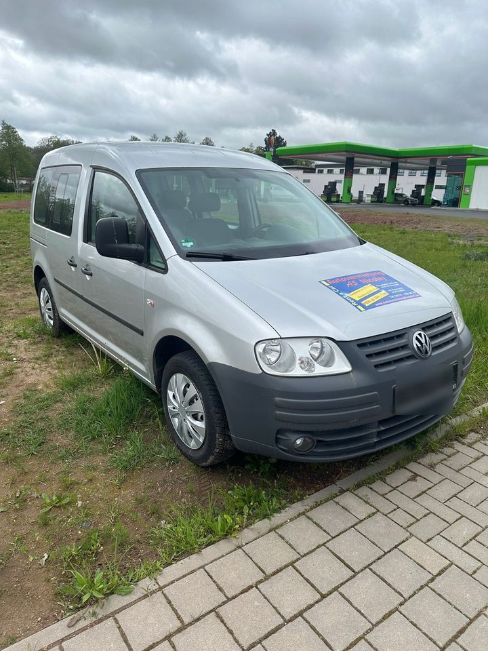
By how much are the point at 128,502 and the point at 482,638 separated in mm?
1870

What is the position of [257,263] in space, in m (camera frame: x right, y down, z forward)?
(0.09, -0.40, 3.15)

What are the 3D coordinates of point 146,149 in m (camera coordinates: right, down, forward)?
(-0.78, -1.40, 3.89)

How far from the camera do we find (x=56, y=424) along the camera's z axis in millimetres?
3670

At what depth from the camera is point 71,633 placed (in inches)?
79.8

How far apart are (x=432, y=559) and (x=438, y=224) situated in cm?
1995

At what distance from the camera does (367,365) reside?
2.56m

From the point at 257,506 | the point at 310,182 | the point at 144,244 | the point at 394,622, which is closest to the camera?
the point at 394,622

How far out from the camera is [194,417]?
303 cm

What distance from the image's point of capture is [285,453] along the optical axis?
260 centimetres

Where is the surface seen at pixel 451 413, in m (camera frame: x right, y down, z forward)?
(1.60, 0.68, 3.78)

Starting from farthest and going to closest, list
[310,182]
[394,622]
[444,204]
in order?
[310,182]
[444,204]
[394,622]

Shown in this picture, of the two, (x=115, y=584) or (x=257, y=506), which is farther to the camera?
(x=257, y=506)

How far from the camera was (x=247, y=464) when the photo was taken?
3.15m

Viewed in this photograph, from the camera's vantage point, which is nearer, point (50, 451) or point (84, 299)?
point (50, 451)

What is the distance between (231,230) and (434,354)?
5.37 feet

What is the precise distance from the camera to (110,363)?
4.62m

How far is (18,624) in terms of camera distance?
211 centimetres

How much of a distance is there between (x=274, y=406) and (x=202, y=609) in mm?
967

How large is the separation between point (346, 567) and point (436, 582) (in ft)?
1.36

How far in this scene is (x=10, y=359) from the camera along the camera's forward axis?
497cm

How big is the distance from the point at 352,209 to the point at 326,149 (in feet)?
36.9

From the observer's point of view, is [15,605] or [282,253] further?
[282,253]
